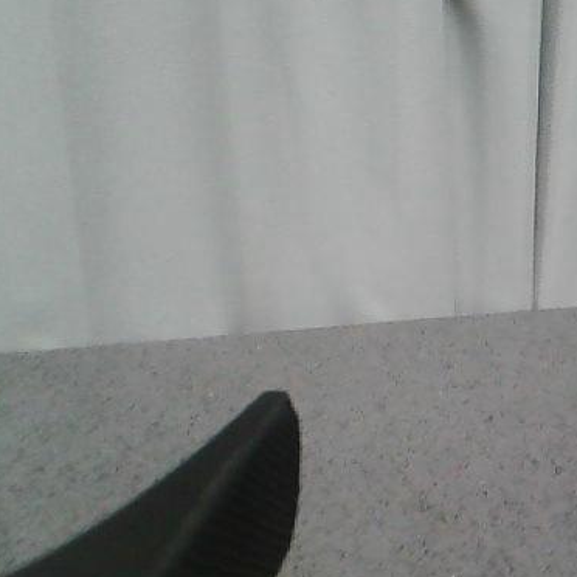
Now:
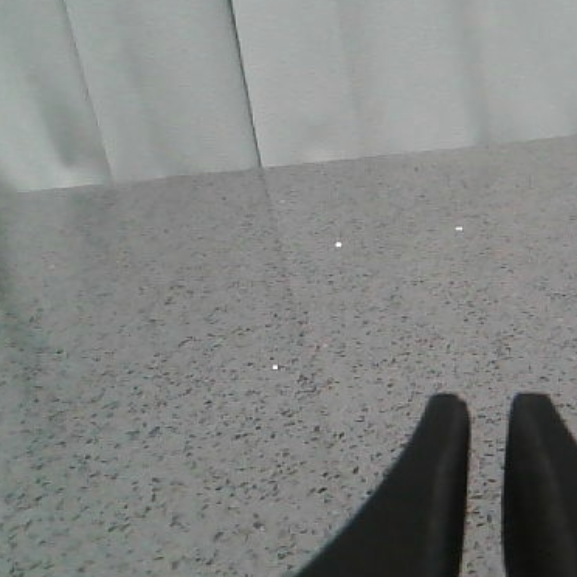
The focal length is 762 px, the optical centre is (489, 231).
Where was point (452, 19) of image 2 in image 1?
[208, 210]
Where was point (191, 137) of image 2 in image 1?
out of view
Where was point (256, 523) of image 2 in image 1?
out of view
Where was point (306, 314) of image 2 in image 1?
out of view
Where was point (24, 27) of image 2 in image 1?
out of view
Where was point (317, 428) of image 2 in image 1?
out of view
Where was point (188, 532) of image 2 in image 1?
out of view
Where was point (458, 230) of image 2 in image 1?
hidden
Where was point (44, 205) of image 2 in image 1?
out of view
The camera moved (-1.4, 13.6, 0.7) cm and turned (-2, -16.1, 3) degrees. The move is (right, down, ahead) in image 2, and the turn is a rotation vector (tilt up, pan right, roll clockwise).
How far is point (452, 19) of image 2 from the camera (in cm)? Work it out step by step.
In image 1: (208, 210)
Lens distortion: small
With the camera's turn undone = (208, 210) rotated by (2, 16.1, -3) degrees = (432, 194)
Shift in y = 194 - 19 = 175 px
Pixels from centre = 194 - 231 = -37 px
Depth = (focal length × move down - pixels from centre × move ahead) / shift = (762 × 13.6 - (-37) × 0.7) / 175 = (10363.2 - (-25.9)) / 175 = 10389.1 / 175 = 59.4 cm
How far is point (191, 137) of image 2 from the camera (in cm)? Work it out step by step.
In image 1: out of view, so can't triangulate
Estimated depth ≈ 62.4 cm
